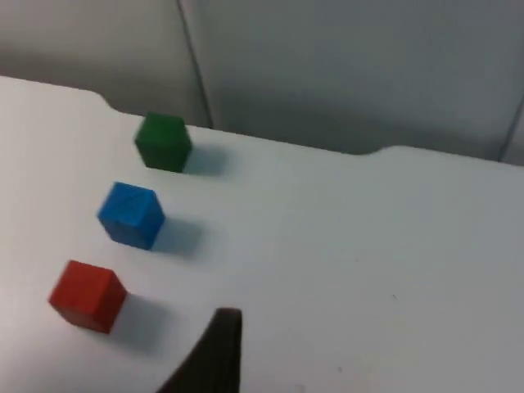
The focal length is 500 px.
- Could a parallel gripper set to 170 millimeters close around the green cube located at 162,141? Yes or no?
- Yes
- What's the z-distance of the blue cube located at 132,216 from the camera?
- It's about 541 millimeters away.
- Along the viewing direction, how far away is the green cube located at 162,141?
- It's 605 millimeters away.
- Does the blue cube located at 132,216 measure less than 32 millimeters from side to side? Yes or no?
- No
